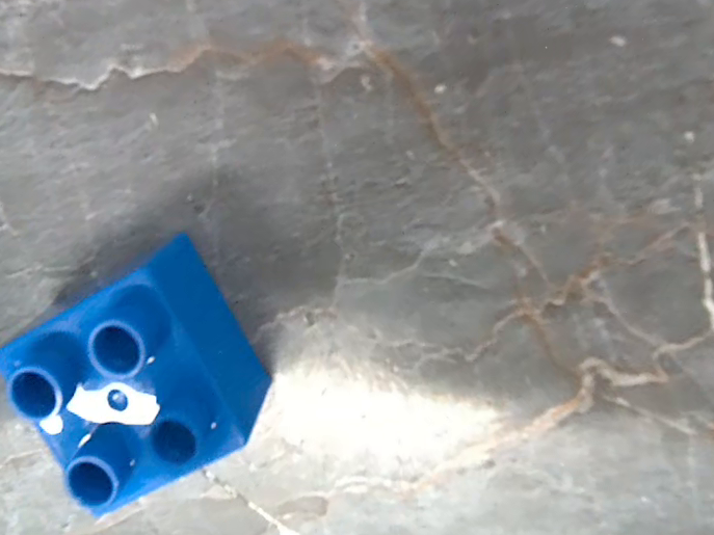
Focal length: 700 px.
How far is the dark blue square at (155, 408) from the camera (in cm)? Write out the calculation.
Physical size ≈ 3.0 cm
Opposite edges: (86, 300), (194, 470)
Size in pixels = sqrt((194 - 86)^2 + (470 - 300)^2) = 201 px
Depth = focal length * physical size / size in pixels = 700 * 3.0 / 201 = 10.4 cm
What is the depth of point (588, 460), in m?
0.126
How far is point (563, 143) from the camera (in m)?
0.113
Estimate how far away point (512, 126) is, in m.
0.113
